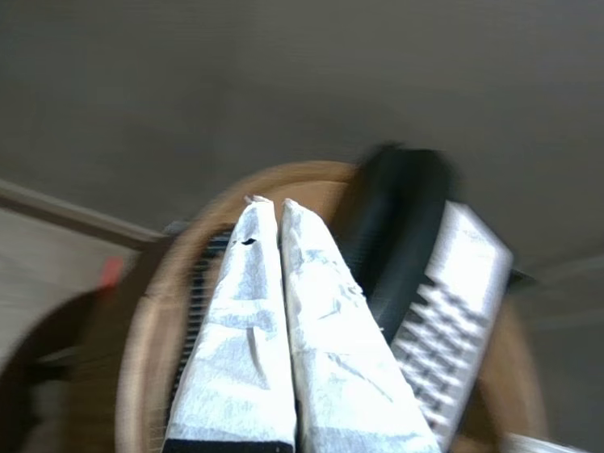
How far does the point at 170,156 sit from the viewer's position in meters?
0.655

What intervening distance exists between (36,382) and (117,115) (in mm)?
489

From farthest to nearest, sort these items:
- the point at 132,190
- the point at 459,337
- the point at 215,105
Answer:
the point at 132,190
the point at 215,105
the point at 459,337

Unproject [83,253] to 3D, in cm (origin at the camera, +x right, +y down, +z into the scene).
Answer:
(-38.7, 4.8, 89.6)

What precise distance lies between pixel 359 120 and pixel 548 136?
0.188m

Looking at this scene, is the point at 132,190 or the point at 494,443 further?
the point at 132,190

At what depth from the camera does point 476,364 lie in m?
0.418

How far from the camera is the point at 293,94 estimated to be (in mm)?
534

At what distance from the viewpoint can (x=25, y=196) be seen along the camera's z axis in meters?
0.795

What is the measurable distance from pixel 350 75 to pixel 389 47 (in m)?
0.047

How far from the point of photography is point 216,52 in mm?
485

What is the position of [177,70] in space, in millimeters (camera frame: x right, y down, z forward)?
(-122, -153, 508)

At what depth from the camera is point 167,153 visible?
2.139ft

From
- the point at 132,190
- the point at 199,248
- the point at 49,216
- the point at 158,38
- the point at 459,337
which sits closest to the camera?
the point at 199,248

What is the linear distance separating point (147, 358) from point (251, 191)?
0.485 feet

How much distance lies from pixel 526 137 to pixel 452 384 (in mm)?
291

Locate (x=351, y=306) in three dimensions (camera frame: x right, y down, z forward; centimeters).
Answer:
(0.9, 1.4, 9.5)

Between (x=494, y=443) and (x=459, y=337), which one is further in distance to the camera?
(x=494, y=443)

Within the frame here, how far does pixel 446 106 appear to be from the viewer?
0.537 m

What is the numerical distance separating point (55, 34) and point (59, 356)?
1.840 feet

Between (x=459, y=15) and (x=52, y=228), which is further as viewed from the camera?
(x=52, y=228)

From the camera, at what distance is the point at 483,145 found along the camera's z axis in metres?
0.591

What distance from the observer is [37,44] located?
1.582 feet
